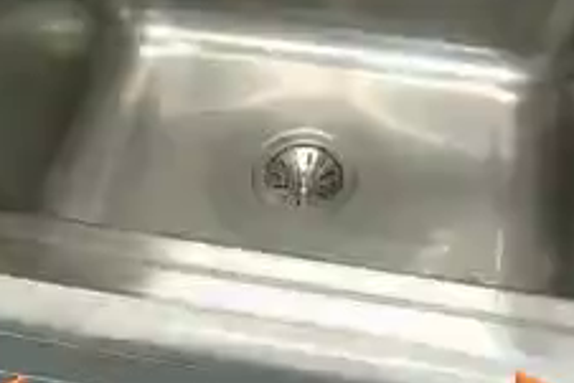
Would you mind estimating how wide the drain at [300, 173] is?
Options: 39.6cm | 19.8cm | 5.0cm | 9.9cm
9.9cm
